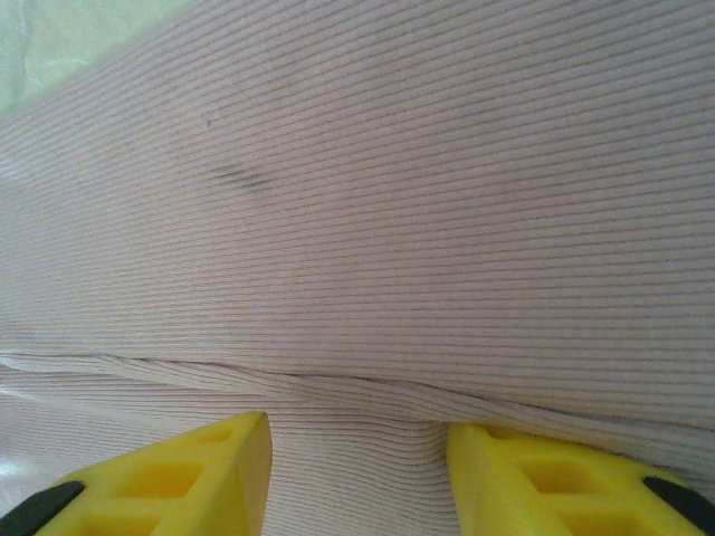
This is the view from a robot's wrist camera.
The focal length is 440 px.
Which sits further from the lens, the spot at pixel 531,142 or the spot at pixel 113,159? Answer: The spot at pixel 113,159.
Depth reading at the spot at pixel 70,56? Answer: 11.3 cm.
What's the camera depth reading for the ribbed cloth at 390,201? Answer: 8.5 cm.
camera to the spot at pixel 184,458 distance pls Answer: 7.1 cm.
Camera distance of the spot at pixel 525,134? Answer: 7.1 cm.
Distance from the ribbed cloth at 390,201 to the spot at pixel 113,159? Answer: 7.9 cm.
